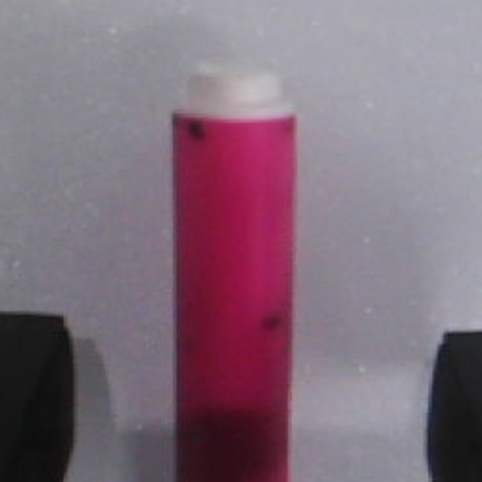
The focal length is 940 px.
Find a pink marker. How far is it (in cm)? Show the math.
Position in the image: (235, 127)
Edges: (177, 372), (289, 372)
Apparent size = 289 - 177 = 112 px
Real size ≈ 1.4 cm
Distance from the camera = focal length * real size / apparent size = 940 * 1.4 / 112 = 11.8 cm
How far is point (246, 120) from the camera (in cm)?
11.4
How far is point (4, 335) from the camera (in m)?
0.106
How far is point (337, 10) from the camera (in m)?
0.126
